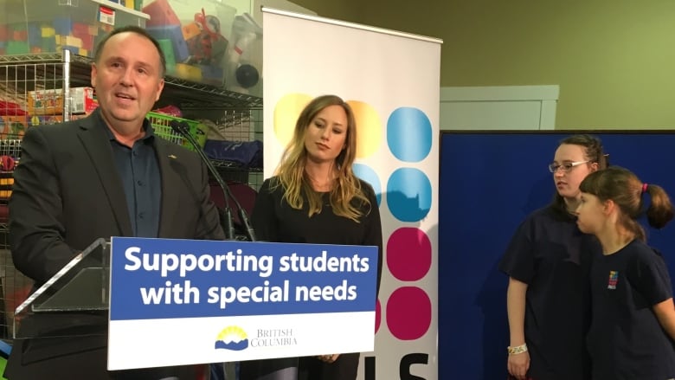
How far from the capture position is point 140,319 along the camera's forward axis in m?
0.95

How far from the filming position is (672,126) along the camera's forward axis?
3975 millimetres

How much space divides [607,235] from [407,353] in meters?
1.17

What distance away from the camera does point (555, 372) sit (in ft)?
7.28

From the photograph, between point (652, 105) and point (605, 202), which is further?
point (652, 105)

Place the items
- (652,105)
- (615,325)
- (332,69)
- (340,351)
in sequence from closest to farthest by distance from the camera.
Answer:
(340,351) < (615,325) < (332,69) < (652,105)

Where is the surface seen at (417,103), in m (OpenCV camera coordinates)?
(0.38, -0.41, 2.93)

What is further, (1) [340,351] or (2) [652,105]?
(2) [652,105]

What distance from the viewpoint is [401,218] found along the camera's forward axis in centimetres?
287

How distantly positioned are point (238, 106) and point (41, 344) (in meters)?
2.33

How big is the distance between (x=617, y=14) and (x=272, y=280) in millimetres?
3842

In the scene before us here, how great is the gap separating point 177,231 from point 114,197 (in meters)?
0.15

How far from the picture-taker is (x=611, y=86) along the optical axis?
4.11m

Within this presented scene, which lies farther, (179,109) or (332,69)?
(179,109)

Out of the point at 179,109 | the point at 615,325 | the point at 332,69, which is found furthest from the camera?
the point at 179,109

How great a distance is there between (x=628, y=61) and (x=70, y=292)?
4.04 m

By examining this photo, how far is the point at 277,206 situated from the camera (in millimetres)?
2012

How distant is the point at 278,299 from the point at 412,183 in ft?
6.18

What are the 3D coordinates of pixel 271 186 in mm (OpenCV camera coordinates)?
(-225, -12, 2074)

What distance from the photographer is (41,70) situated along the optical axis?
2.35 meters

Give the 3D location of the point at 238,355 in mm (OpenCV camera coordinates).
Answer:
(-167, 279, 1031)

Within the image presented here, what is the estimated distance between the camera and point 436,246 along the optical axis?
2.95 metres

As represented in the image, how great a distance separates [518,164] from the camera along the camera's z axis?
303cm
